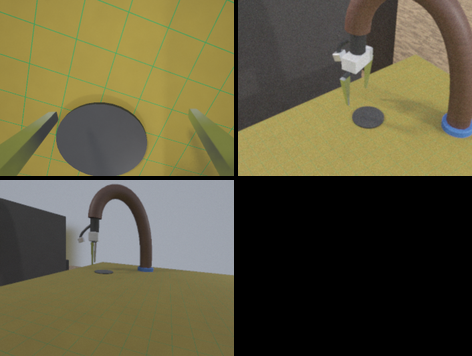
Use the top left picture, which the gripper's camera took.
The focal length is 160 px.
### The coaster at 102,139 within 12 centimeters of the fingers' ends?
yes

